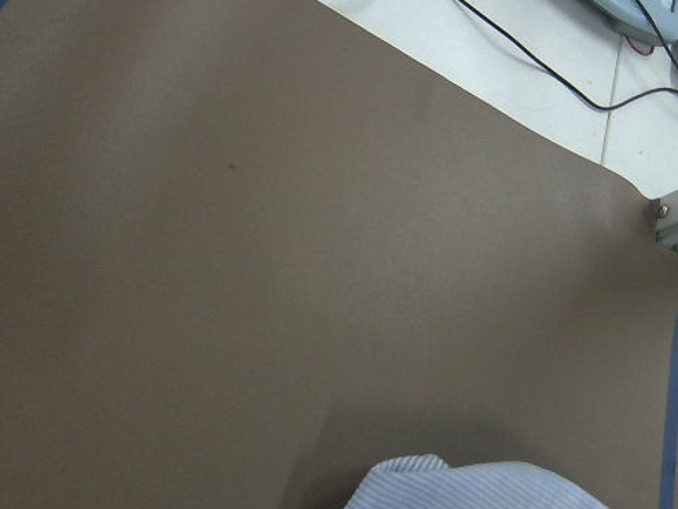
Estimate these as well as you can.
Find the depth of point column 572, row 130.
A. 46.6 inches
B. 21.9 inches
B.

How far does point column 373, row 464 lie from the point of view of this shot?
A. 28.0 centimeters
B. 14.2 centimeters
A.

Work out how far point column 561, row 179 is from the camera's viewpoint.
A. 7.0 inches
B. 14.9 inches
B.

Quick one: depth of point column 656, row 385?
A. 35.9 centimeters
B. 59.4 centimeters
A.

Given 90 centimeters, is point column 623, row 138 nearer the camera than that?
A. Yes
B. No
A.

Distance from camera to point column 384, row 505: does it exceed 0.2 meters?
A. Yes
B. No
A.

